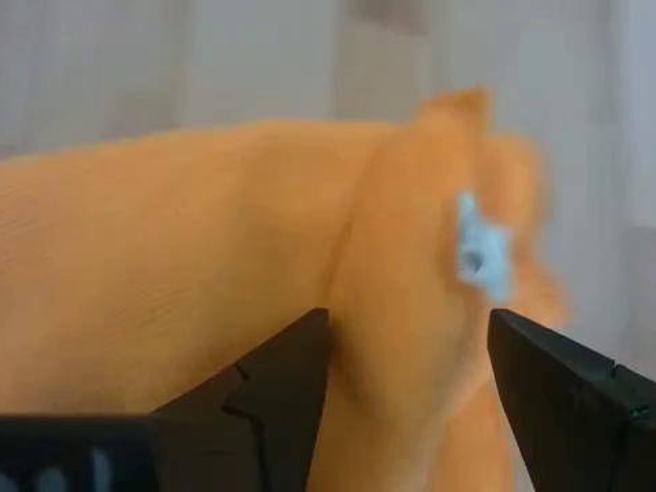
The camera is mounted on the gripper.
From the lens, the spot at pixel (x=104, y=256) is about 10.9 centimetres away.
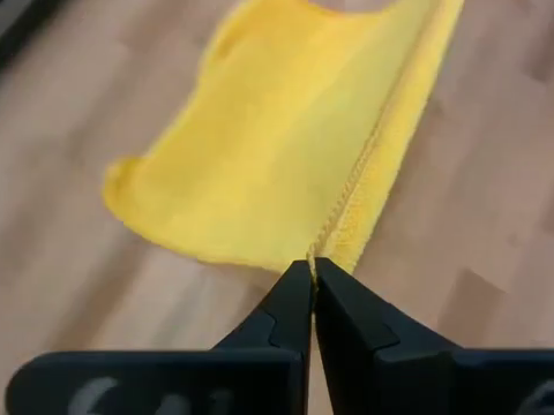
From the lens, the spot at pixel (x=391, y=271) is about 35.5 centimetres away.
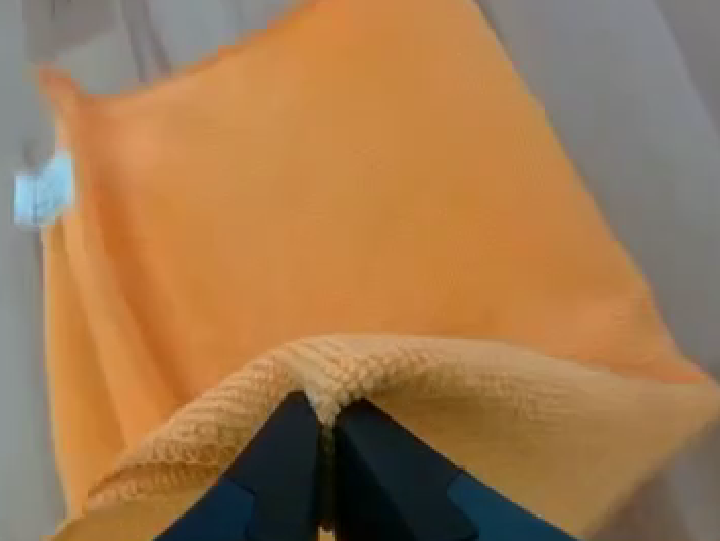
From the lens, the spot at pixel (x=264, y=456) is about 7.7 centimetres away.
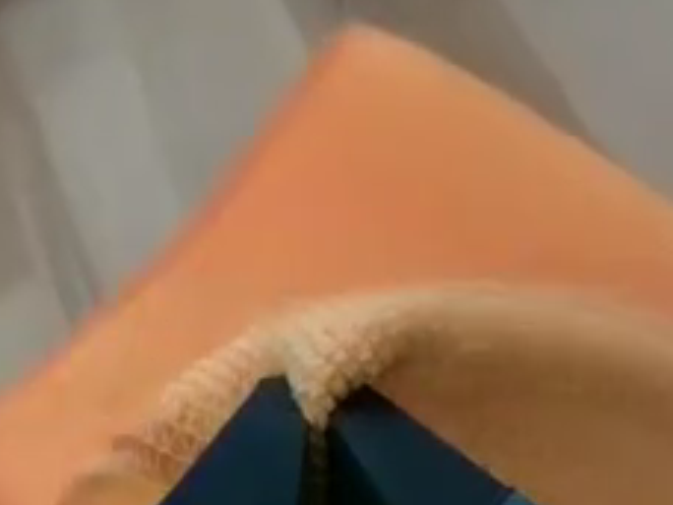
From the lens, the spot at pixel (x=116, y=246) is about 23.3 centimetres away.
